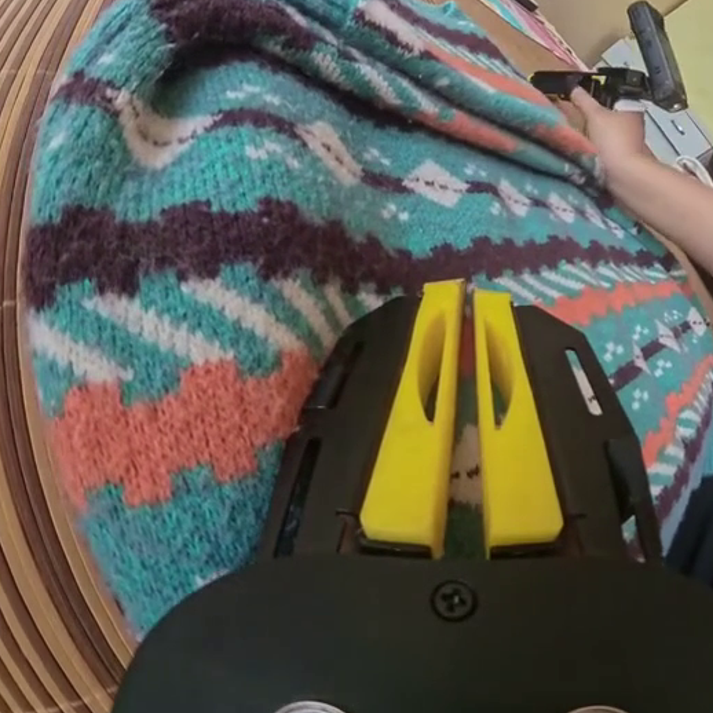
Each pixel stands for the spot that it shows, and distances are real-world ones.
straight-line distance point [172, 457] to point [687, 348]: 431 mm
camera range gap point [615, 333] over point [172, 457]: 148 mm
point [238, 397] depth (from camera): 107 mm
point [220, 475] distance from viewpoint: 99 mm
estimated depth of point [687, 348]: 298 mm
